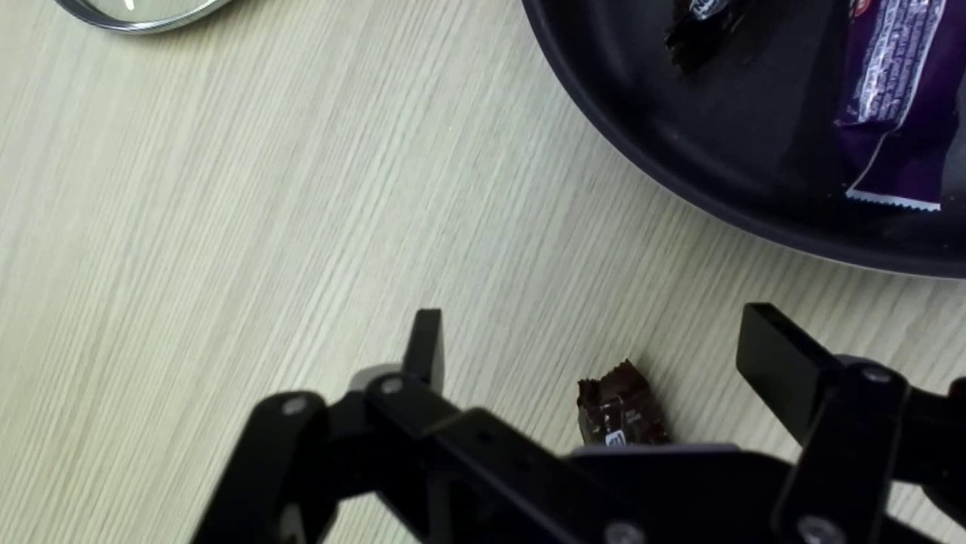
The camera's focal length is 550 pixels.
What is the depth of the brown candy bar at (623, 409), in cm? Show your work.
True size ≈ 3.3 cm
Endpoints: (579, 425), (656, 398)
Size in pixels = sqrt((656 - 579)^2 + (425 - 398)^2) = 82 px
Depth = focal length * true size / size in pixels = 550 * 3.3 / 82 = 22.1 cm
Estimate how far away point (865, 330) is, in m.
0.206
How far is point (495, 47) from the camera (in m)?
0.266
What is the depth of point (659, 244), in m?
0.233
